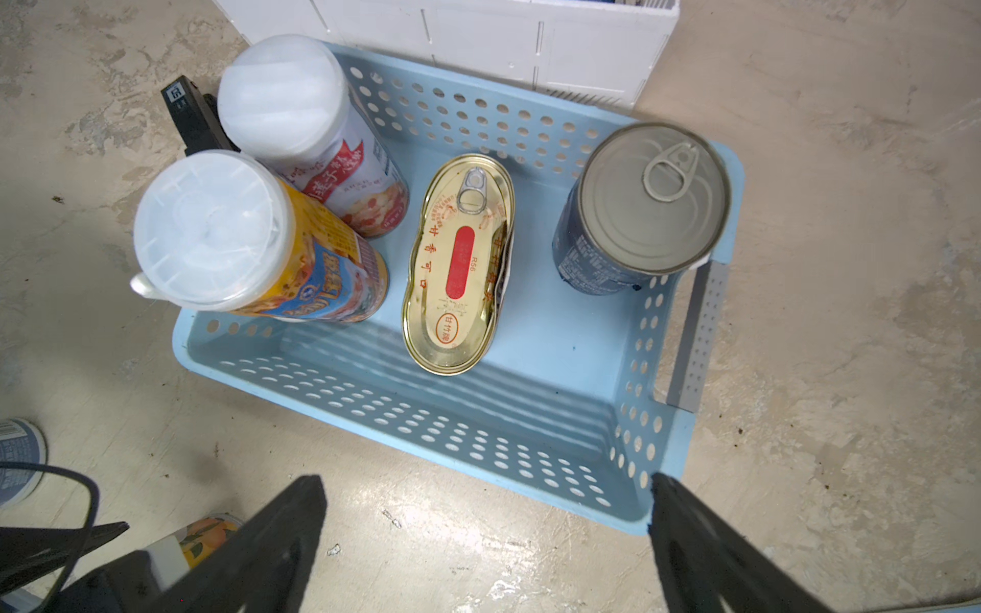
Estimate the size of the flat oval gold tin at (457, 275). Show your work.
Physical size ~ 14.9 cm
Endpoints: (436, 373), (483, 155)
Size in the image = sqrt((483 - 436)**2 + (373 - 155)**2) = 223 px
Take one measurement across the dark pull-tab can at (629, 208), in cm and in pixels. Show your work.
Physical size ~ 7.7 cm
Endpoints: (573, 187), (716, 242)
Size in the image = sqrt((716 - 573)**2 + (242 - 187)**2) = 153 px
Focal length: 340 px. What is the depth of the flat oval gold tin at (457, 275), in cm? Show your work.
Depth = focal length * physical size / size in the image = 340 * 14.9 / 223 = 22.7 cm
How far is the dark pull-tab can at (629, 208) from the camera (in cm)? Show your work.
Depth = focal length * physical size / size in the image = 340 * 7.7 / 153 = 17.1 cm
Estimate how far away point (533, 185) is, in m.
0.295
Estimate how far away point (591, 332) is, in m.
0.276
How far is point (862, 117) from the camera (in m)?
0.286
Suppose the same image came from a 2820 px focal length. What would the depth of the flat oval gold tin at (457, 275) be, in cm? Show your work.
Depth = focal length * physical size / size in the image = 2820 * 14.9 / 223 = 188.4 cm
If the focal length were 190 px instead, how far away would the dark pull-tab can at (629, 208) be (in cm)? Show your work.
Depth = focal length * physical size / size in the image = 190 * 7.7 / 153 = 9.6 cm
